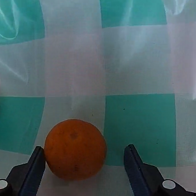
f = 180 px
camera to the teal-and-white checked tablecloth at (140, 53) distance pls
[millimetres] 136 millimetres
What gripper opening do I need for the orange at (75, 150) (millimetres)? 40 millimetres
Estimate how far from the lens the orange at (75, 150) is. [millimetres] 105 millimetres
